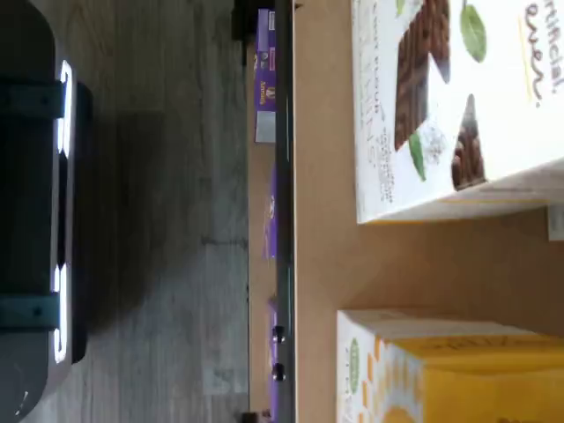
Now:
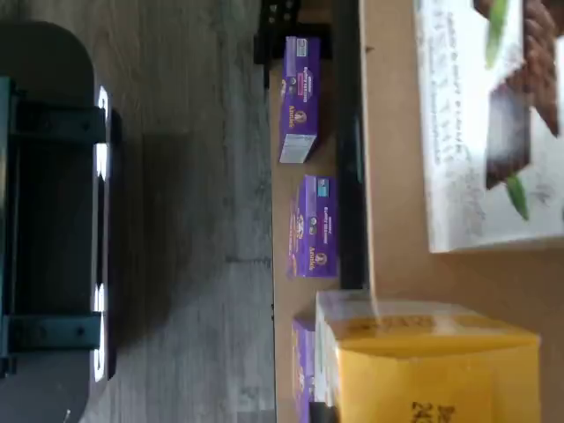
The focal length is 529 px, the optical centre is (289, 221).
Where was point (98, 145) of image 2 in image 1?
[59, 121]
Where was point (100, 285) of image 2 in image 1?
[61, 265]
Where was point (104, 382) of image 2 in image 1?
[67, 364]
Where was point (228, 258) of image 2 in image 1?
[204, 240]
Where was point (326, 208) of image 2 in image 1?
hidden
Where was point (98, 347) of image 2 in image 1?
[58, 328]
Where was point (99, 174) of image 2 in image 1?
[60, 151]
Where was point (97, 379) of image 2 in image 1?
[58, 361]
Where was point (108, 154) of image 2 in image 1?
[72, 130]
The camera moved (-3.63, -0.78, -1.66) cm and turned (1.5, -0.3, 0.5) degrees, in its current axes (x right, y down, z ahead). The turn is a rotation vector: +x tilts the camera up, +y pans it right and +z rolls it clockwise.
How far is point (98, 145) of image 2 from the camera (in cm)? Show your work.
Same point in image 1: (59, 121)
Lens distortion: small
Without the rotation = (59, 121) rotated by (-1.5, 0.3, -0.5) degrees = (63, 137)
Shift in x = 63 - 98 = -35 px
Pixels from centre = 63 - 289 = -226 px
Depth = (focal length * move right - pixels from centre * move ahead) / shift = (529 * (-3.63) - (-226) * (-1.66)) / (-35) = (-1920.27 - 375.16) / (-35) = -2295.43 / (-35) = 65.6 cm
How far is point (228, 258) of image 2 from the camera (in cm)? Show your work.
Same point in image 1: (204, 240)
Lens distortion: small
Without the rotation = (204, 240) rotated by (-1.5, 0.3, -0.5) degrees = (207, 255)
Shift in x = 207 - 228 = -21 px
Pixels from centre = 207 - 289 = -82 px
Depth = (focal length * move right - pixels from centre * move ahead) / shift = (529 * (-3.63) - (-82) * (-1.66)) / (-21) = (-1920.27 - 136.12) / (-21) = -2056.39 / (-21) = 97.9 cm
